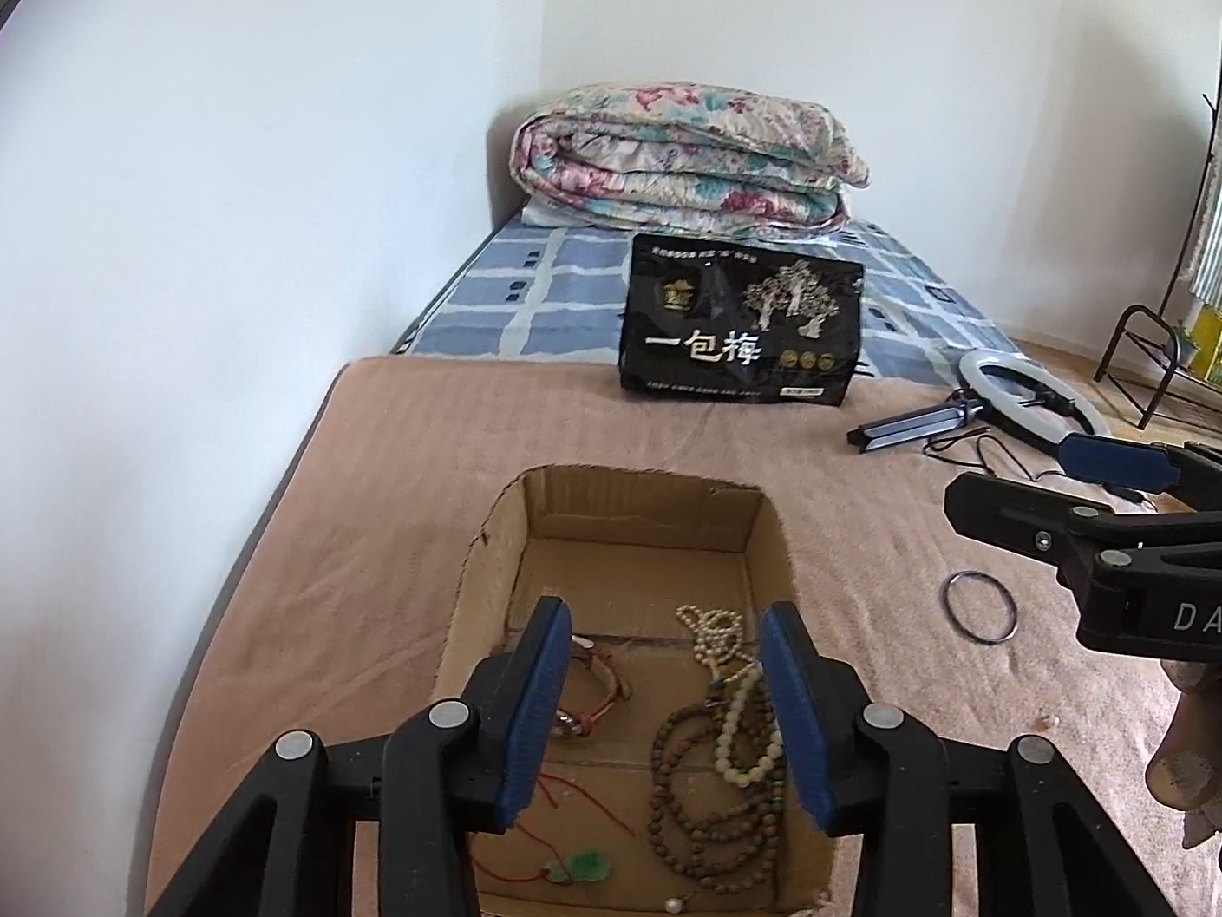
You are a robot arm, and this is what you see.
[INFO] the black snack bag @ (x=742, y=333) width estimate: 5.9 in
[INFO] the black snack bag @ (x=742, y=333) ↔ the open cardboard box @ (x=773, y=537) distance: 9.5 in
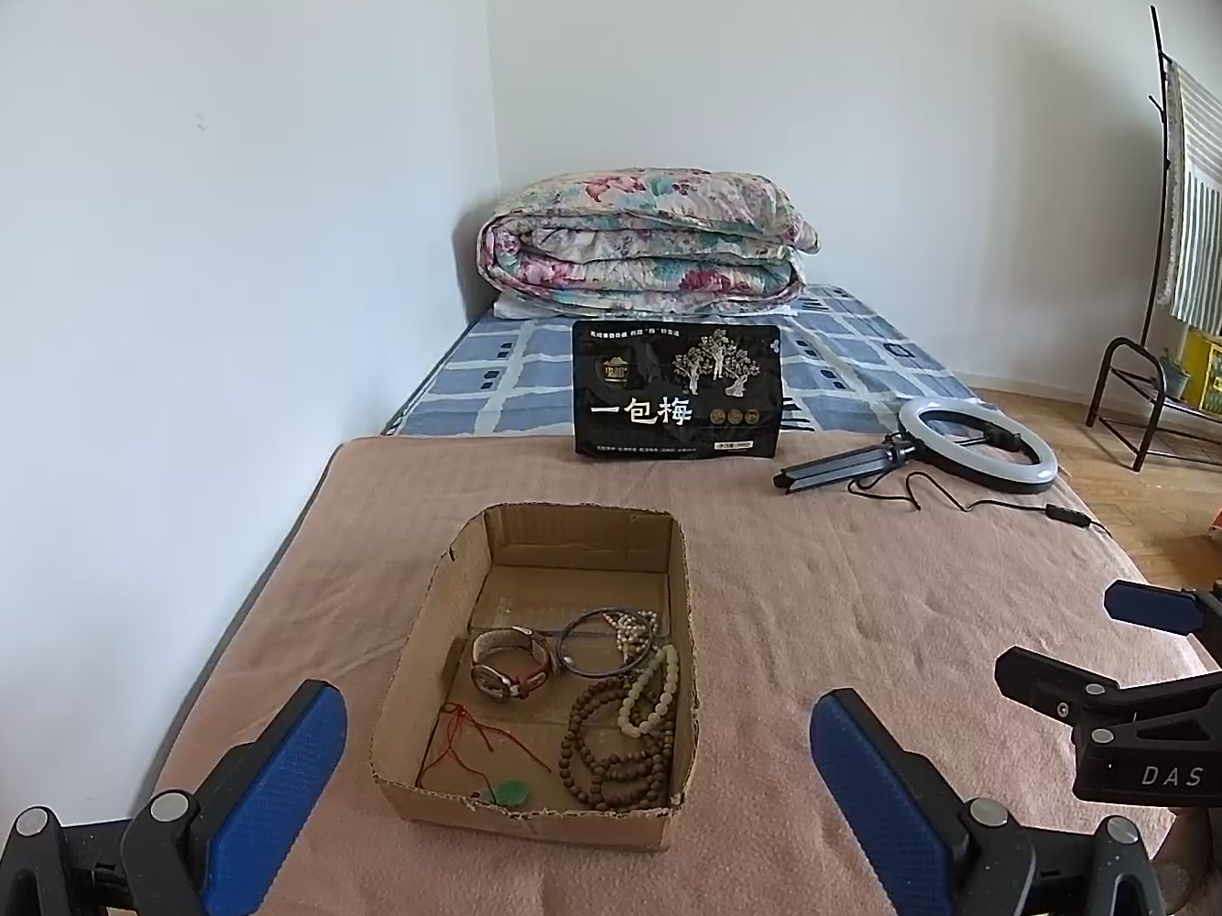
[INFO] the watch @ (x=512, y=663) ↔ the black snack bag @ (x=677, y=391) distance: 14.0 in
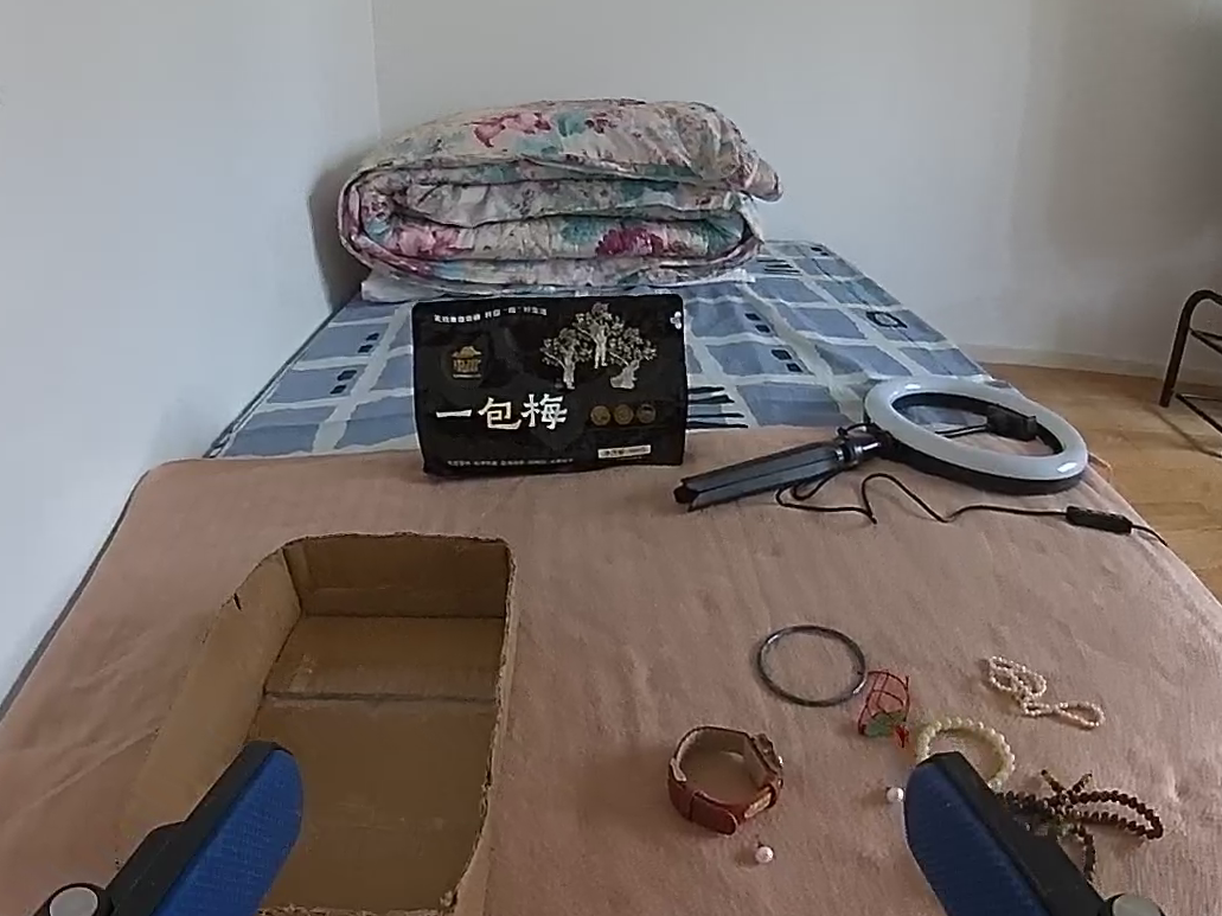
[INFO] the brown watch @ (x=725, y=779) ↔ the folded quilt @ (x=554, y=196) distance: 40.7 in
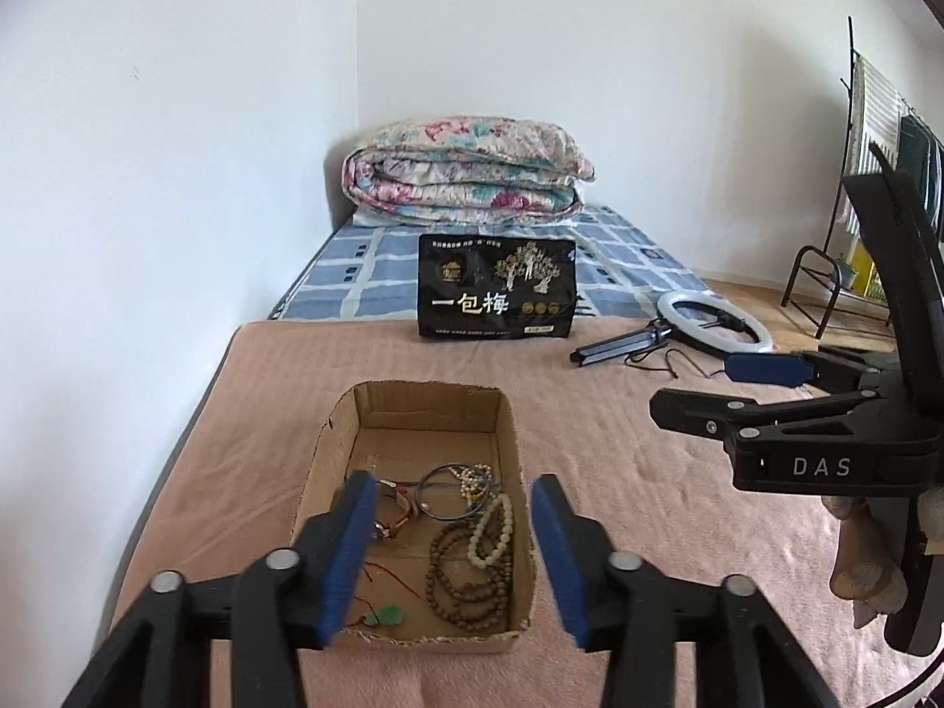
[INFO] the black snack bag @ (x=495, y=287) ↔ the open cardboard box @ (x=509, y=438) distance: 10.7 in
